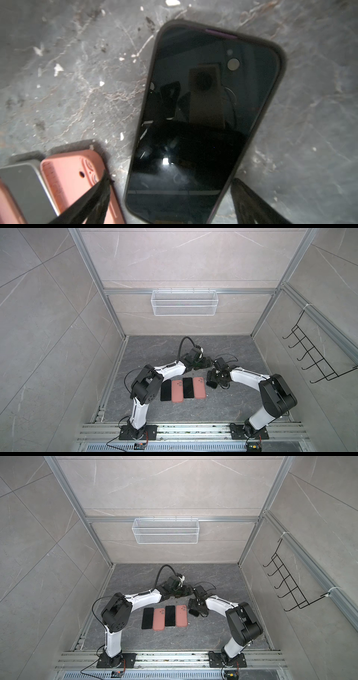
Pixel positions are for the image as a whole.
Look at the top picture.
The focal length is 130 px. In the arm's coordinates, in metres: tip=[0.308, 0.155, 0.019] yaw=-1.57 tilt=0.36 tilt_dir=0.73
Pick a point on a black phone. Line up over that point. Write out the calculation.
Black phone: at (203, 116)
Going straight down, the gripper lands at: (173, 174)
Gap right in the image ≈ 0.022 m
Gap up in the image ≈ 0.048 m
Image right, in the arm's axes = (cos(yaw), sin(yaw)) = (cos(-1.57), sin(-1.57)) = (0.001, -1.000)
Image up, in the arm's axes = (-sin(yaw), cos(yaw)) = (1.000, 0.001)
Move = gap right × image right + gap up × image up = 0.022 × (0.001, -1.000) + 0.048 × (1.000, 0.001) = (0.048, -0.022) m
Goal = tip + move = (0.308, 0.155) + (0.048, -0.022) = (0.356, 0.133) m
Length of the move = √(0.048² + (-0.022)²) = 0.053 m
Already lined up (within 0.02 m)? 0.053 ≥ 0.02, so no
